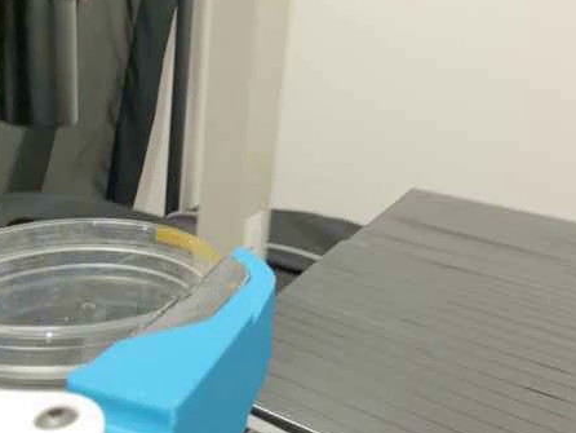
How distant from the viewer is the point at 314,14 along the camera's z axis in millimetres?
1028

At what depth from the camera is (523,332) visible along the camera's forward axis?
0.391m

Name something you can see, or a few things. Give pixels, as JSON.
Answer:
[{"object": "dish", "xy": [58, 317]}]

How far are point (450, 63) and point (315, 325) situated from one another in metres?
0.722

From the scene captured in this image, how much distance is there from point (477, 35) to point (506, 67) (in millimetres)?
68

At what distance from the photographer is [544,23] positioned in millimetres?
896

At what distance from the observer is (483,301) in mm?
429

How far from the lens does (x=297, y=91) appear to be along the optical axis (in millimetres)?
1070

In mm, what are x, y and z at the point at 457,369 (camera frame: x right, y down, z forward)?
(93, 84, 333)

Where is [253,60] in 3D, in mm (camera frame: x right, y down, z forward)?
(-14, -66, 245)

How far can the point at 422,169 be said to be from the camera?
101.6 centimetres

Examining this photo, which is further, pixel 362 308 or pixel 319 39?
pixel 319 39

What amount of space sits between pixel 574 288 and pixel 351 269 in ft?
0.596

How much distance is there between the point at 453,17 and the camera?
943mm

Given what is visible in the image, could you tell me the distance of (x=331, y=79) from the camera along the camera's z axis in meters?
1.042

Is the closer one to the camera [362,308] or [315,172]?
[362,308]

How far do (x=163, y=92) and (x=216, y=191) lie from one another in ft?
3.210

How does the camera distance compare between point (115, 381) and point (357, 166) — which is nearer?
point (115, 381)
